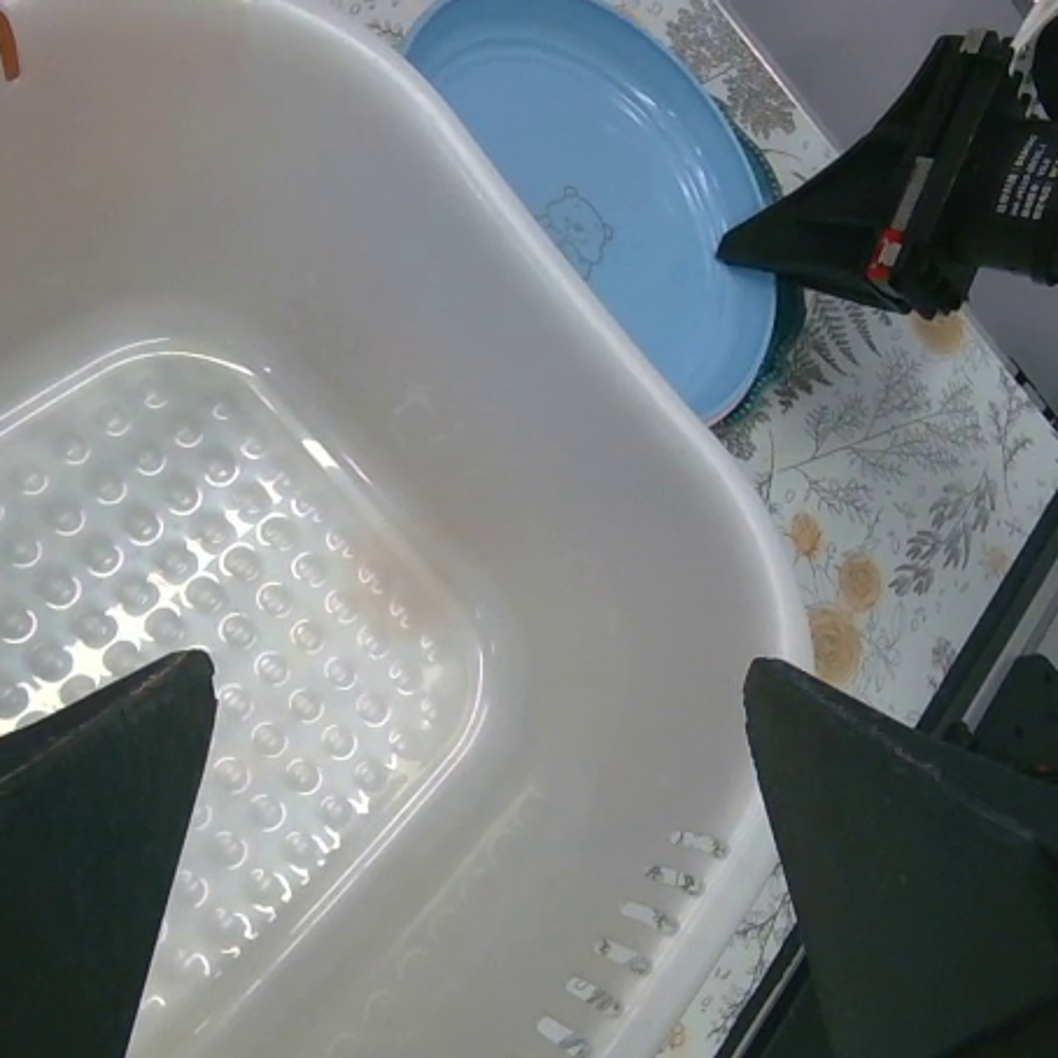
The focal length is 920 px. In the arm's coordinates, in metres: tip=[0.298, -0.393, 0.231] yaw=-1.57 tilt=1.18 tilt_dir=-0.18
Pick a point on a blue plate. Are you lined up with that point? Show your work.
Blue plate: pixel (604, 133)
Going straight down, the gripper lands at: (254, 752)
Gap right in the image: about 0.127 m
Gap up in the image: about 0.277 m
Image right, in the arm's axes = (cos(yaw), sin(yaw)) = (cos(-1.57), sin(-1.57)) = (0.001, -1.000)
Image up, in the arm's axes = (-sin(yaw), cos(yaw)) = (1.000, 0.001)
Move = gap right * image right + gap up * image up = 0.127 * (0.001, -1.000) + 0.277 * (1.000, 0.001) = (0.277, -0.127) m
Target = tip + move = (0.298, -0.393) + (0.277, -0.127) = (0.575, -0.520) m
Distance to move = sqrt(0.277^2 + (-0.127)^2) = 0.305 m
Lined up (within 0.02 m)? 0.305 >= 0.02, so no
